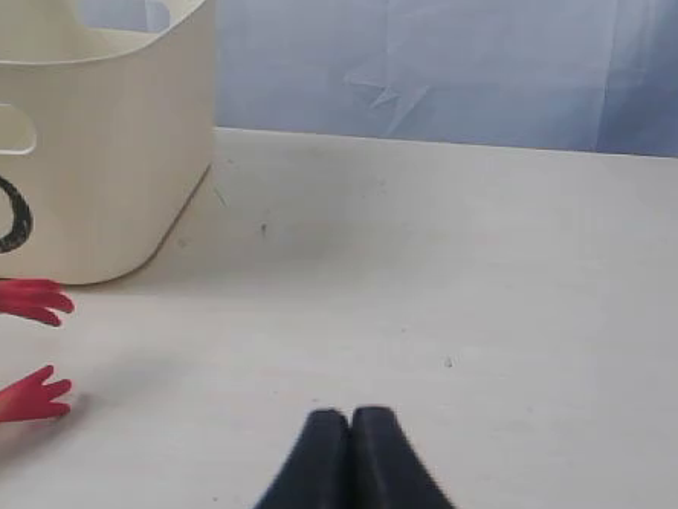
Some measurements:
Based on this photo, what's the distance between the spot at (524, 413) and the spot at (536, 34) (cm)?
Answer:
about 47.0 centimeters
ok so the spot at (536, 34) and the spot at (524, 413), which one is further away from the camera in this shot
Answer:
the spot at (536, 34)
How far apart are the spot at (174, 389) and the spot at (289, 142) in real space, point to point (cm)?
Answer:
about 33.3 centimeters
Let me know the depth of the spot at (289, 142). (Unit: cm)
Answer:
about 68.3 centimeters
